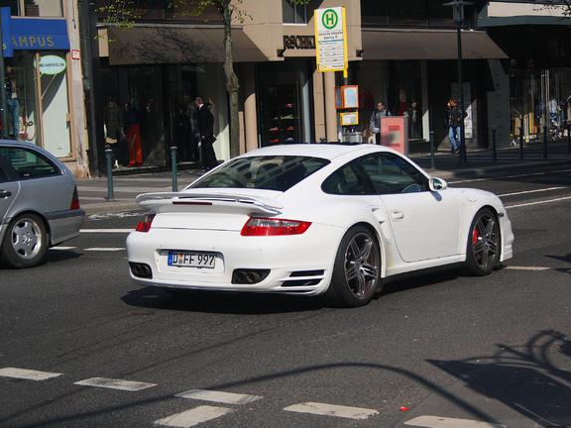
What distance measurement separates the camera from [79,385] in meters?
7.05

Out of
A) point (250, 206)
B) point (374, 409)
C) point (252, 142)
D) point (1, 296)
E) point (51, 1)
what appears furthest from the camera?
point (252, 142)

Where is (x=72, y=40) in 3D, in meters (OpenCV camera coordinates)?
(-5.73, -4.69, 29.42)

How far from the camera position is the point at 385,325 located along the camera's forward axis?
8735mm

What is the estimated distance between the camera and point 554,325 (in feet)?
28.0

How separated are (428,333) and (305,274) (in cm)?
121

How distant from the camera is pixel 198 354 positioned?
7886 mm

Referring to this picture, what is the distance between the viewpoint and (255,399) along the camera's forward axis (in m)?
6.57

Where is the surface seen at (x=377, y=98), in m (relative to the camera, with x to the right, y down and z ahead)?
(3.37, -4.24, 40.13)

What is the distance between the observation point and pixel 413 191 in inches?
413

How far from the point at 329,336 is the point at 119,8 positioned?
22.8 metres

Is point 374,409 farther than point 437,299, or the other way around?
point 437,299

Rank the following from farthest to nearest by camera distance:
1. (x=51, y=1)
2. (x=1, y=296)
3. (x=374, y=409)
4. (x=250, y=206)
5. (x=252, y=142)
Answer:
(x=252, y=142) > (x=51, y=1) > (x=1, y=296) > (x=250, y=206) > (x=374, y=409)

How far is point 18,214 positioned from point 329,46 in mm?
14251

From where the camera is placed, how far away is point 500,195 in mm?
21613

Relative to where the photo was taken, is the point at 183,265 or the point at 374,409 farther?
the point at 183,265

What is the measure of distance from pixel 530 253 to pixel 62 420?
311 inches

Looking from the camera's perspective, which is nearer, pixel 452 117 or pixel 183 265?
pixel 183 265

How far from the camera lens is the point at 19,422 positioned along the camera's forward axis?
6225 mm

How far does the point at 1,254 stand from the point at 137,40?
18.2m

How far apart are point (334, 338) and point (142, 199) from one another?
97.6 inches

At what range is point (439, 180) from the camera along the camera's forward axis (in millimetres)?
10705

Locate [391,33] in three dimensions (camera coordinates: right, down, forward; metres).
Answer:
(3.78, -6.48, 39.10)
